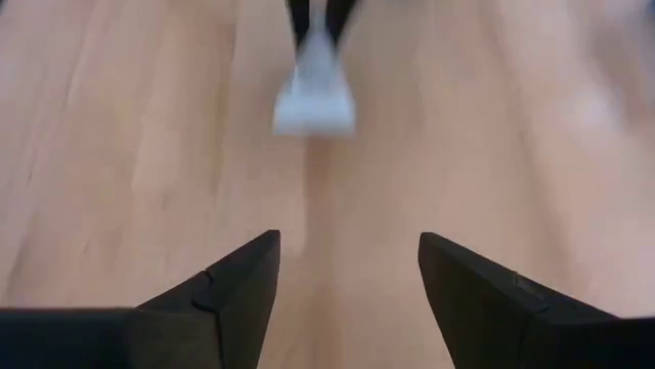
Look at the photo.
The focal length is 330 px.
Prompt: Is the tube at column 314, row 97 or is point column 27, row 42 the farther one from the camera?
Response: point column 27, row 42

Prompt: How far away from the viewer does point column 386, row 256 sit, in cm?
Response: 16.4 cm

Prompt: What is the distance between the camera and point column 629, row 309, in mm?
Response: 162 mm

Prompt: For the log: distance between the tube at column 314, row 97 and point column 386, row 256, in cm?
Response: 8.4 cm

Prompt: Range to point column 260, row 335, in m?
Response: 0.085 m

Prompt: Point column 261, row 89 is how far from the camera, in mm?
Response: 193 mm

